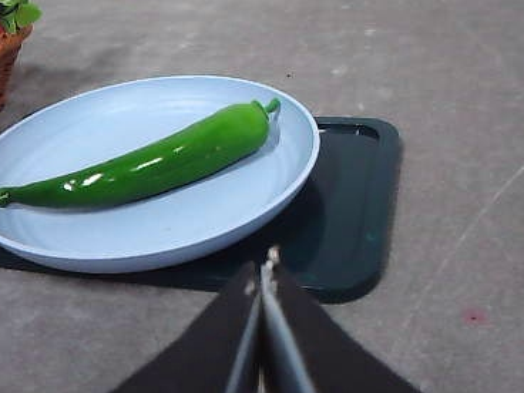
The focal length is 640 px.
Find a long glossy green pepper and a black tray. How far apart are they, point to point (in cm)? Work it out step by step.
Long glossy green pepper: pixel (144, 163), depth ~ 35.2 cm
Black tray: pixel (358, 202), depth ~ 35.0 cm
Difference across the image ~ 11.9 cm
Depth difference = 35.2 - 35.0 = 0.2 cm
Straight-line distance = sqrt(difference across the image**2 + depth difference**2) = sqrt(11.9**2 + 0.2**2) = 11.9 cm
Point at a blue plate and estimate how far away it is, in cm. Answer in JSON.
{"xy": [67, 222], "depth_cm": 34.9}
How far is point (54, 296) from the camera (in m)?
0.314
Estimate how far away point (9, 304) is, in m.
0.314
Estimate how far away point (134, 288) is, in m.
0.314
